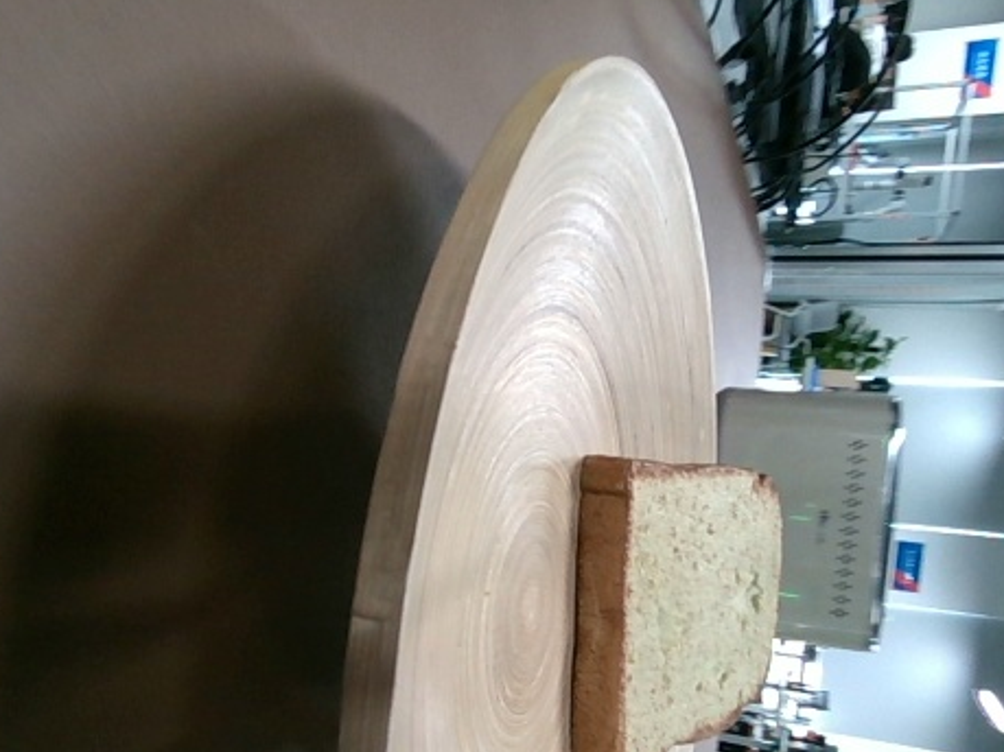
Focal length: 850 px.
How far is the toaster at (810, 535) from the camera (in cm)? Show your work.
Actual size ~ 23.8 cm
Edge pixels: (810, 392), (810, 643)
Size in pixels = 643 - 392 = 251 px
Distance from the camera = focal length * actual size / size in pixels = 850 * 23.8 / 251 = 80.6 cm
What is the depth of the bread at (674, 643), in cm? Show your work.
Actual size ~ 10.7 cm
Edge pixels: (670, 751), (682, 465)
Size in pixels = sqrt((682 - 670)**2 + (751 - 465)**2) = 286 px
Distance from the camera = focal length * actual size / size in pixels = 850 * 10.7 / 286 = 31.8 cm
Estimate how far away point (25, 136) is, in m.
0.131
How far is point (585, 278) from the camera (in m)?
0.250
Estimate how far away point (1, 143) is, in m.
0.127
